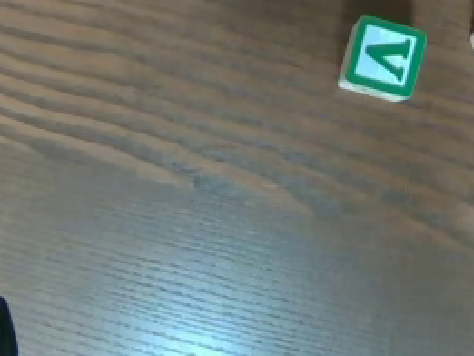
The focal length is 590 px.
I'd like to know the width of the green-edged wooden cube at 387,46.
Around 3.2 cm across.

How much distance separates the camera from the green-edged wooden cube at 387,46?
25.7 cm.

